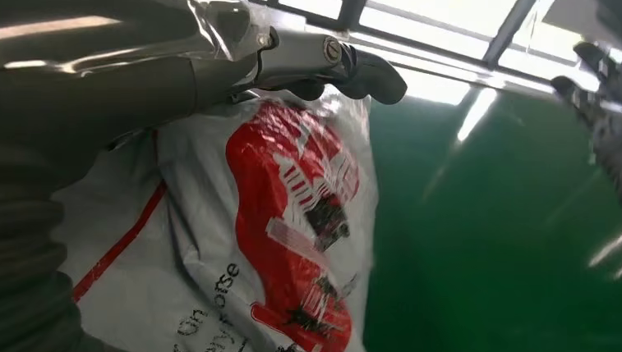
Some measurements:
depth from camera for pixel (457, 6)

239 cm

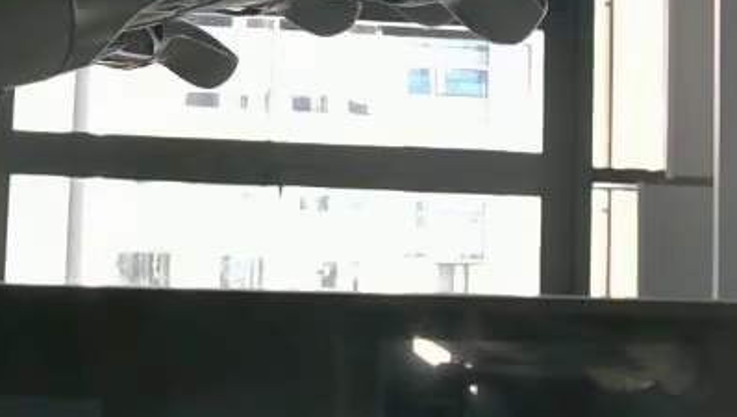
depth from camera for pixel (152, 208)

230 cm

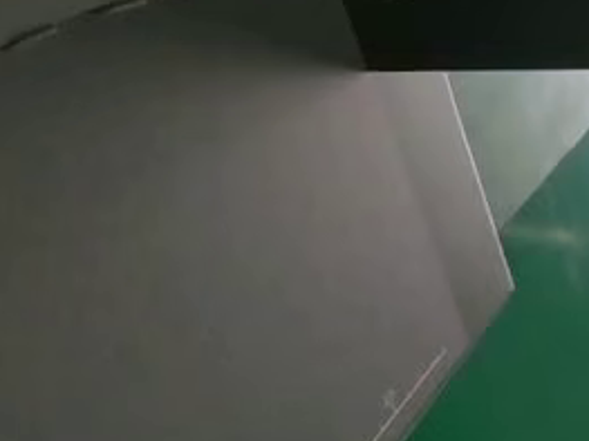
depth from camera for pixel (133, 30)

30 cm

